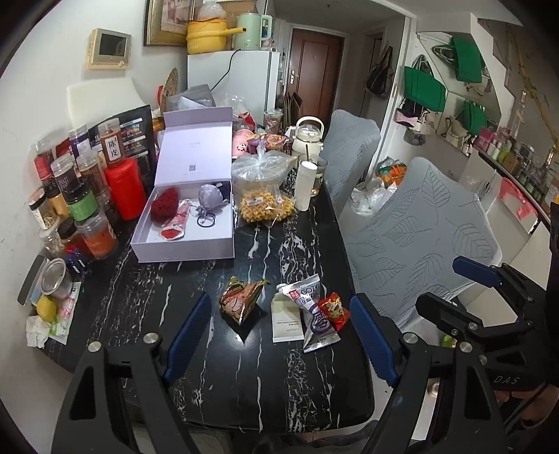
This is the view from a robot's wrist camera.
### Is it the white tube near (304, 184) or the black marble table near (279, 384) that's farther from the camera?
The white tube

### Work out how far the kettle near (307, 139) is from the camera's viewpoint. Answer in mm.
646 mm

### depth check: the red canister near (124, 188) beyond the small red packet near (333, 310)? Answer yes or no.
Yes

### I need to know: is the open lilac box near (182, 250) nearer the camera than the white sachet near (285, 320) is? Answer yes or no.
No

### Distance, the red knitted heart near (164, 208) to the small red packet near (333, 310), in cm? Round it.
43 cm

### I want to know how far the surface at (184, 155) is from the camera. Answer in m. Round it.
0.54 m

